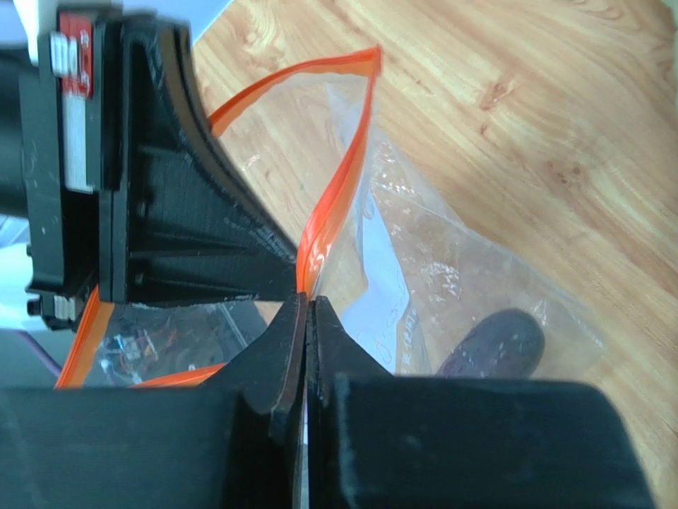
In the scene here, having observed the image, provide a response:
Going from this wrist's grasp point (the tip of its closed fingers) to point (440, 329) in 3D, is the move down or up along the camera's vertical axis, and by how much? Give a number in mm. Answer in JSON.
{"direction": "down", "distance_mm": 43}

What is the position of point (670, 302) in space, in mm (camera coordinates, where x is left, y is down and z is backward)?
(-218, 32, -315)

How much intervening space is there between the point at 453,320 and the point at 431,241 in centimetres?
6.6

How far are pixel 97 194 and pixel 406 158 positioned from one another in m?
0.296

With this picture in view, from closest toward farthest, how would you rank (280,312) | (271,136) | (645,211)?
(280,312)
(645,211)
(271,136)

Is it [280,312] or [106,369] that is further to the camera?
[106,369]

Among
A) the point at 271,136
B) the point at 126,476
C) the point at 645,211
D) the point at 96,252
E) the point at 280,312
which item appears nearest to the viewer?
the point at 126,476

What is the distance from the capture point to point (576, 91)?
1.184 feet

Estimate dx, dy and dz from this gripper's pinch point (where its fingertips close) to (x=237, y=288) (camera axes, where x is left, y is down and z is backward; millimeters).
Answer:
(31, -2, -41)

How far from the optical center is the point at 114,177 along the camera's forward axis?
14.2 cm

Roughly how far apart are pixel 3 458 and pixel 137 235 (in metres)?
0.146

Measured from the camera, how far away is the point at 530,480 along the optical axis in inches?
1.21

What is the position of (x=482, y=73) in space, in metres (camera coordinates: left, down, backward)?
(-0.120, -0.154, -0.393)

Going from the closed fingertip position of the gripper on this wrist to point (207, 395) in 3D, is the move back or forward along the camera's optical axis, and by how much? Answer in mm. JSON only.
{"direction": "back", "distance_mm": 115}

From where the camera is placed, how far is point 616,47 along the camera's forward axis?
35.6 cm

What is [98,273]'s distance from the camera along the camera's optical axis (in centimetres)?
16.6

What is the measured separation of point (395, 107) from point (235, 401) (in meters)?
0.412

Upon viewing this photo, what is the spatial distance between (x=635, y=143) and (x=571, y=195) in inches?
2.14

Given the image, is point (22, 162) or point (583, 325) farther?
point (583, 325)

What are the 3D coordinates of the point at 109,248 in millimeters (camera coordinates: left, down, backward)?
(82, -2, -157)

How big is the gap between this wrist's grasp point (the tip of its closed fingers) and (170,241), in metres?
0.061

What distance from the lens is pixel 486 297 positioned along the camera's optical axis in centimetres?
36.3

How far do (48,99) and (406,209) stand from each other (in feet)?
1.008

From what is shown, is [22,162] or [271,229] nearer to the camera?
[22,162]

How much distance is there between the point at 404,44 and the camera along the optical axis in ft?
1.400

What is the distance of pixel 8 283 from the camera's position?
327 mm

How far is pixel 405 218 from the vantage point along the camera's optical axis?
39.5 centimetres
